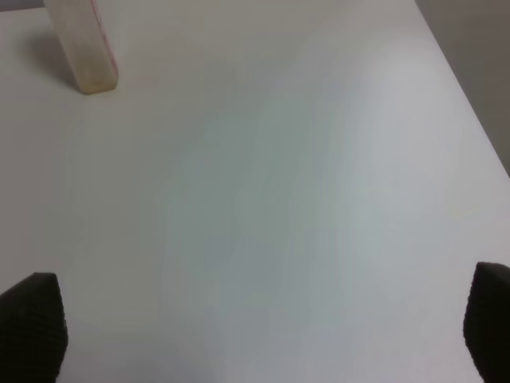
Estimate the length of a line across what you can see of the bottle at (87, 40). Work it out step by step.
Real size ≈ 4.2 cm
Edges: (63, 50), (105, 34)
Apparent size = √((105 − 63)² + (50 − 34)²) = 45 px
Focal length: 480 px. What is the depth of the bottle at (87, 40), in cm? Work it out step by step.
Depth = focal length × real size / apparent size = 480 × 4.2 / 45 = 44.8 cm
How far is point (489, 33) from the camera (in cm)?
69.7
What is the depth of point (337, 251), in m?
0.389
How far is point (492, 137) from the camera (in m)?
0.629
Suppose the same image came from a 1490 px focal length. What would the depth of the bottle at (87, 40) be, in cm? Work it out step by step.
Depth = focal length × real size / apparent size = 1490 × 4.2 / 45 = 139.1 cm
